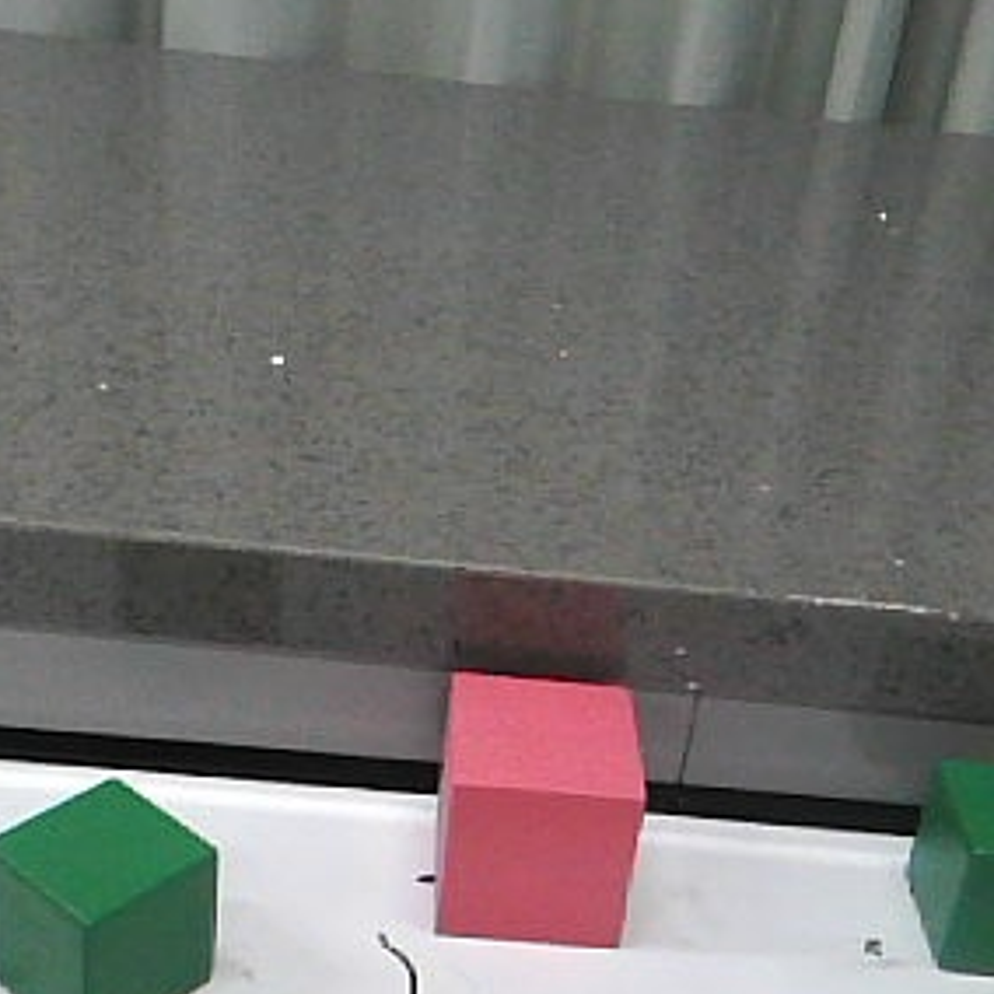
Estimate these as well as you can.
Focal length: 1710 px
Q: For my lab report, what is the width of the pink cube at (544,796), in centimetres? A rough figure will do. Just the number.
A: 6
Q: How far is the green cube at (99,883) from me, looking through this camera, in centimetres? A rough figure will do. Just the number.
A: 48
